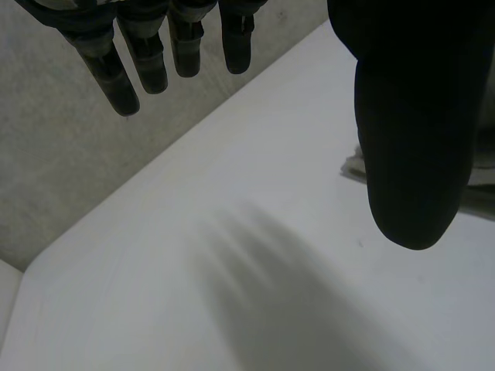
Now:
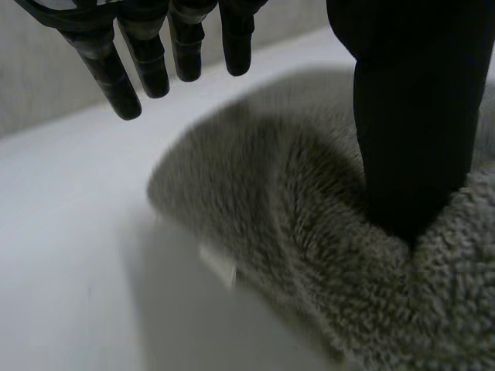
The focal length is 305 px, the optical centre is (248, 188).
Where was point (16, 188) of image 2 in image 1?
[182, 204]
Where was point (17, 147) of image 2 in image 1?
[156, 174]
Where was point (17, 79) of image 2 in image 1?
[139, 119]
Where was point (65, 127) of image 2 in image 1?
[186, 147]
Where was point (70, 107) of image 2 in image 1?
[180, 129]
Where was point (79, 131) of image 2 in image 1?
[201, 147]
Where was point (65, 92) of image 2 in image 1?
[174, 117]
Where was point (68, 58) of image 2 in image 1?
[170, 87]
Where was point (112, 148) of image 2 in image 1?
[242, 151]
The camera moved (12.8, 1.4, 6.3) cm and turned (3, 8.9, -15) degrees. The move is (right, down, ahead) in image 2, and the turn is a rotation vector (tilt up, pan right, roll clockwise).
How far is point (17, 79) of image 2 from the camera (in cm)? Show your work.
Same point in image 1: (139, 119)
Lens distortion: small
Without the rotation = (139, 119) rotated by (-3, -8.9, 15) degrees = (106, 98)
Parallax in x = 106 − 17 = 89 px
Pixels from centre = 106 − 248 = -142 px
Depth = (focal length × move right − pixels from centre × move ahead) / parallax = (305 × 12.8 − (-142) × 6.3) / 89 = (3904 − (-894.6)) / 89 = 4798.6 / 89 = 53.9 cm
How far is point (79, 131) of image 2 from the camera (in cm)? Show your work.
Same point in image 1: (201, 147)
Lens distortion: small
Without the rotation = (201, 147) rotated by (-3, -8.9, 15) degrees = (163, 145)
Parallax in x = 163 − 79 = 84 px
Pixels from centre = 163 − 248 = -85 px
Depth = (focal length × move right − pixels from centre × move ahead) / parallax = (305 × 12.8 − (-85) × 6.3) / 84 = (3904 − (-535.5)) / 84 = 4439.5 / 84 = 52.9 cm
